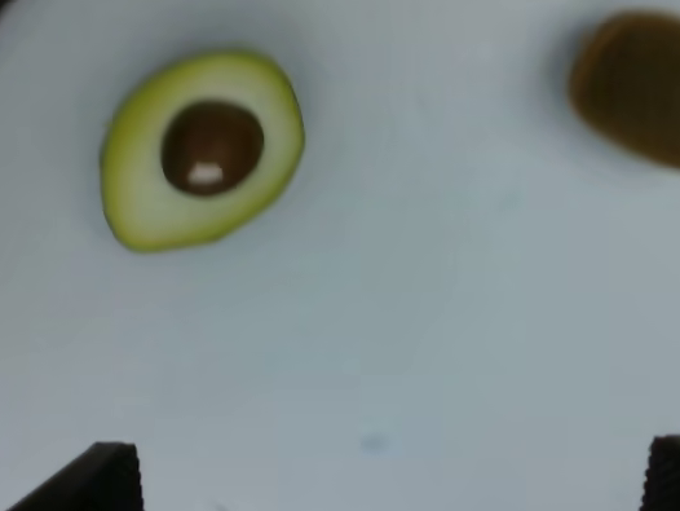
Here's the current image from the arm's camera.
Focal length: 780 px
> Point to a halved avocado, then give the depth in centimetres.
(202, 149), 27.4 centimeters
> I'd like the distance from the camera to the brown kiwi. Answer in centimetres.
29.8
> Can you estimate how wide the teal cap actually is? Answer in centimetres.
Teal cap not found.
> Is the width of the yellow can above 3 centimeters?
Not in the image.
